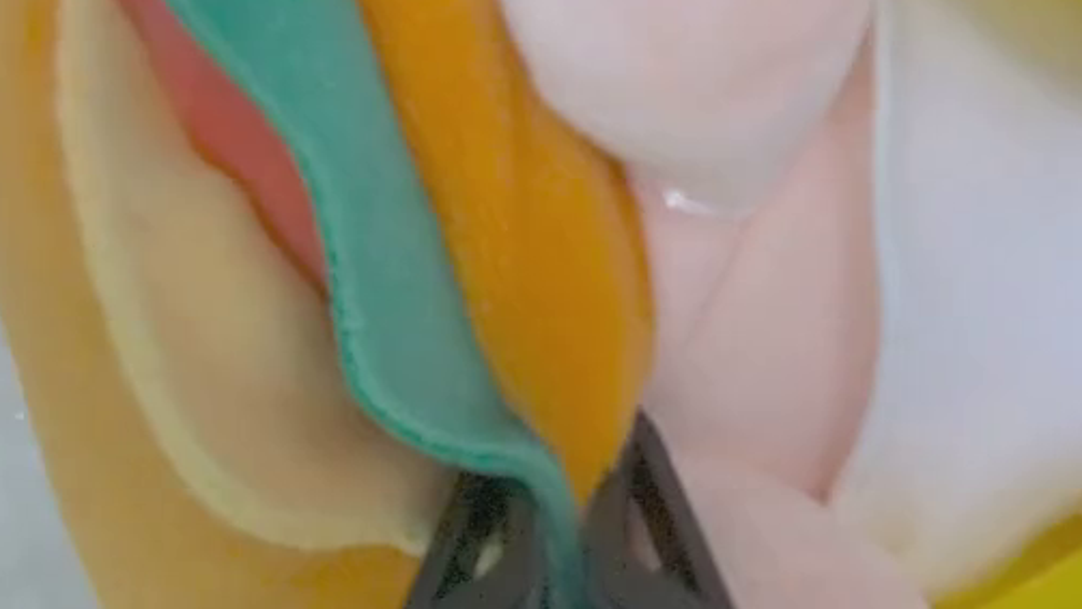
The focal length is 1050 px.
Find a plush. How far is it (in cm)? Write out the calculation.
Position in the image: (145, 201)
Edges: (112, 346), (269, 237)
Span in the image = √((269 − 112)² + (346 − 237)²) = 191 px
Physical span ≈ 1.6 cm
Depth = focal length × physical span / span in the image = 1050 × 1.6 / 191 = 8.8 cm
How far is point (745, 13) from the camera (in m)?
0.087
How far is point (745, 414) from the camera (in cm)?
10.6
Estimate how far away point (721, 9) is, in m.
0.087
